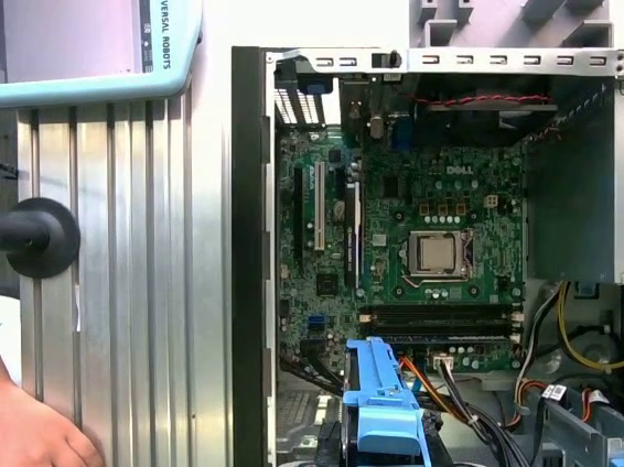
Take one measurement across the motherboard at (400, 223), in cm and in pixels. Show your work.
True span ≈ 20.1 cm
Edge pixels: (398, 354), (402, 150)
Span in the image = sqrt((402 - 398)^2 + (354 - 150)^2) = 204 px
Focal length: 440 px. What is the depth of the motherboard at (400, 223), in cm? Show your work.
Depth = focal length * true span / span in the image = 440 * 20.1 / 204 = 43.4 cm
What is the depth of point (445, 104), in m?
0.292
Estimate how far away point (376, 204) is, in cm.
43.4
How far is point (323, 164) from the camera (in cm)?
42.1
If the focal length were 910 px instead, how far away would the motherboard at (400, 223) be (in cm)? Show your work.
Depth = focal length * true span / span in the image = 910 * 20.1 / 204 = 89.7 cm
